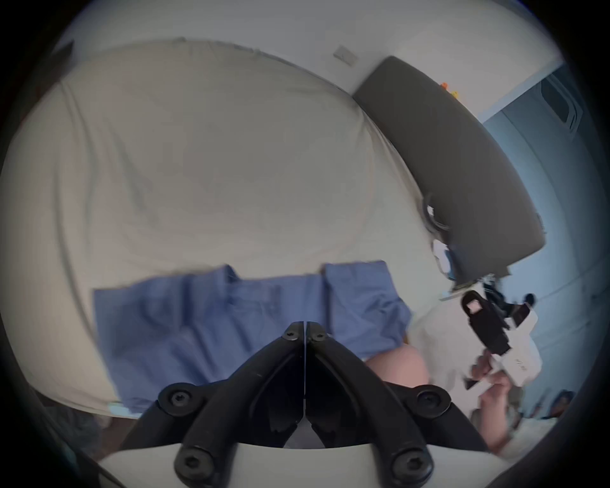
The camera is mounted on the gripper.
camera proximity the surface at <376, 196> vs the surface at <360, 304>	the surface at <360, 304>
real distance the surface at <376, 196> to the surface at <185, 132>	0.528 metres
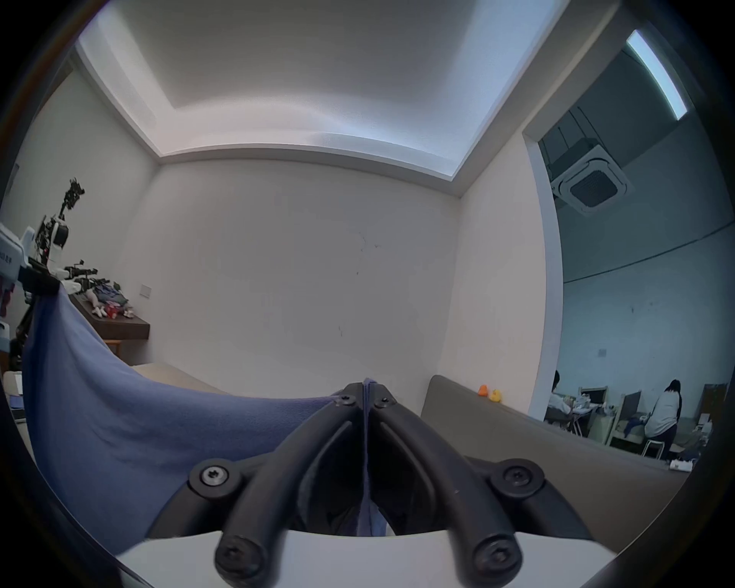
real distance the surface at <413, 142> to the surface at <256, 124>	1.402 metres
